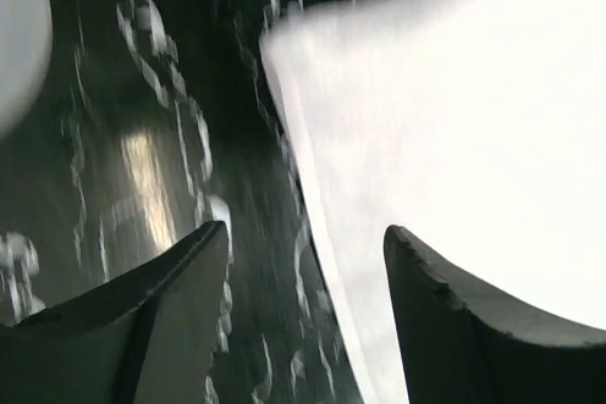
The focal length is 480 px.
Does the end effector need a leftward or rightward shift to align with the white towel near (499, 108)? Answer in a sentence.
With respect to the fingers, the white towel near (499, 108) is located on the right.
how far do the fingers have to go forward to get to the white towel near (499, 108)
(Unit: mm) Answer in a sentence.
Along where the gripper points, the separation between its tips and the white towel near (499, 108) is 114 mm.
